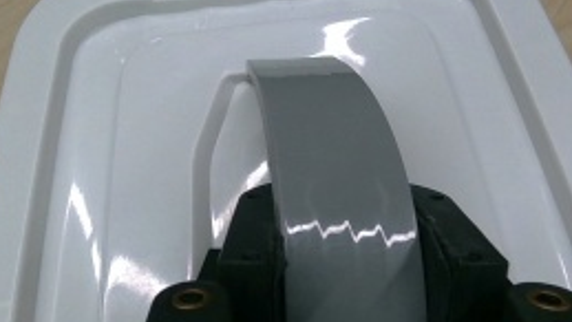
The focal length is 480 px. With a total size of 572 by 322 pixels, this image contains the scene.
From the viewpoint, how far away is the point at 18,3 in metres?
0.370

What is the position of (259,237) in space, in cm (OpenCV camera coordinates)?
(-0.5, 1.4, 8.4)

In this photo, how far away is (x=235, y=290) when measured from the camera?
0.076 m

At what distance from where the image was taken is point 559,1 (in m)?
0.334

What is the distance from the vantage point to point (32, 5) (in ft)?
1.208

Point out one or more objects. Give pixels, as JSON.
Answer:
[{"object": "grey handle", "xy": [341, 234]}, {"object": "white lid", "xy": [107, 157]}]

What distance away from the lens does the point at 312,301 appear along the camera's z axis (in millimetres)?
82

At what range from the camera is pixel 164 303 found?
7.0cm

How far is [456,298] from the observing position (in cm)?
7.4

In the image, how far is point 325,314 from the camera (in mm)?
81
